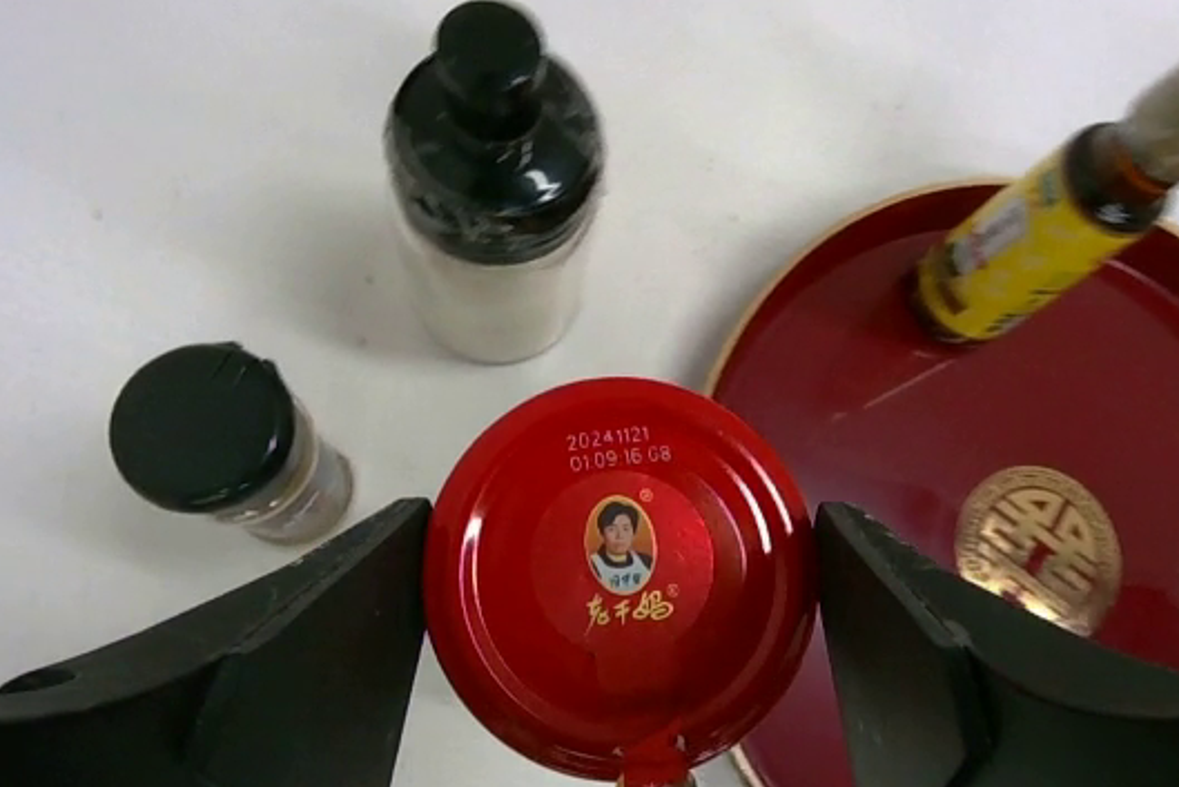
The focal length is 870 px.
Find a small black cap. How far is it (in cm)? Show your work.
Pixel: (206, 418)
Edge pixels: (202, 344), (202, 511)
Span in pixels = 511 − 344 = 167 px
Physical span ≈ 4.0 cm
Distance = focal length × physical span / span in pixels = 870 × 4.0 / 167 = 20.8 cm
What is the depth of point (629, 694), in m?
0.129
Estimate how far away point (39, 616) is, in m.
0.279
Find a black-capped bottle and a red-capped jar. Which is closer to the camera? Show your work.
Black-capped bottle: pixel (493, 123), depth ≈ 20.6 cm
Red-capped jar: pixel (620, 580), depth ≈ 13.2 cm
Depths: 13.2 < 20.6
Closer to the camera: red-capped jar
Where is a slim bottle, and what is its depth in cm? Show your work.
Pixel: (1093, 199)
Edge pixels: (1065, 143), (1136, 237)
Span in pixels = √((1136 − 1065)² + (237 − 143)²) = 118 px
Physical span ≈ 3.6 cm
Distance = focal length × physical span / span in pixels = 870 × 3.6 / 118 = 26.5 cm
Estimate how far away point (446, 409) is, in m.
0.319
